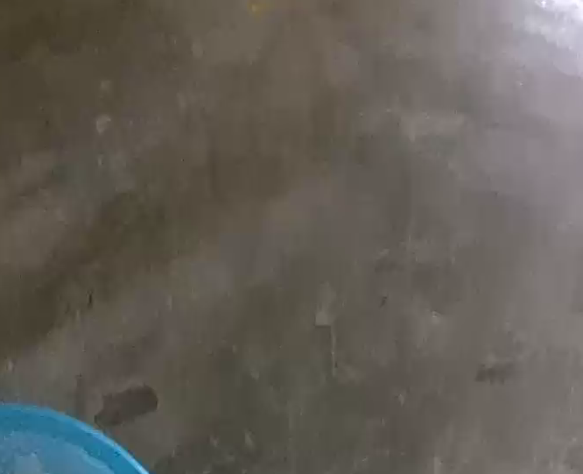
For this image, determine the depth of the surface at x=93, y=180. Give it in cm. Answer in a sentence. The camera is 62.8 cm from the surface at x=93, y=180.
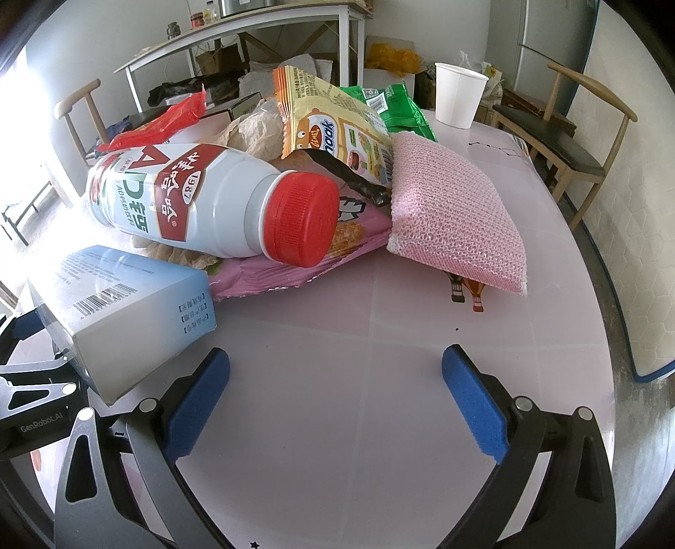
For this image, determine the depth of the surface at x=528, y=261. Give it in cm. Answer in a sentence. The camera is 14.0 cm from the surface at x=528, y=261.
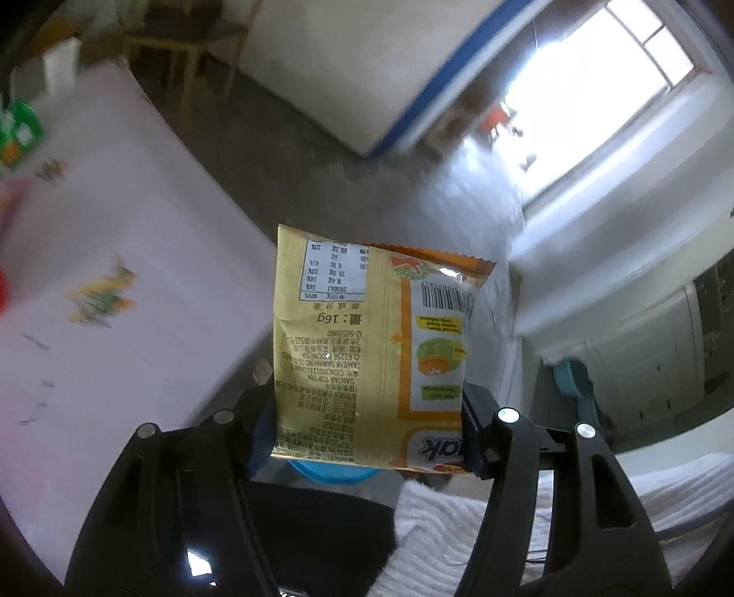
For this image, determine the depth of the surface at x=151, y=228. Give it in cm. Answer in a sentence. The camera is 17.7 cm from the surface at x=151, y=228.
